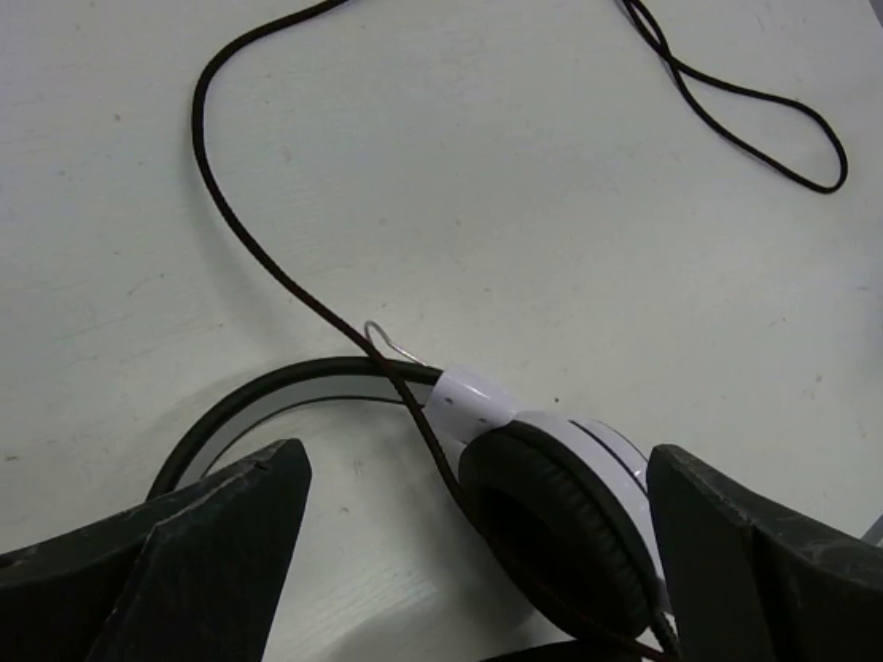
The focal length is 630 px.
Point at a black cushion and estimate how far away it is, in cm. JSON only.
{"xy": [546, 505], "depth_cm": 22.5}
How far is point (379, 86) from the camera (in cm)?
32.7
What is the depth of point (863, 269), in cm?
49.2
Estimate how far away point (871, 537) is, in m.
0.425
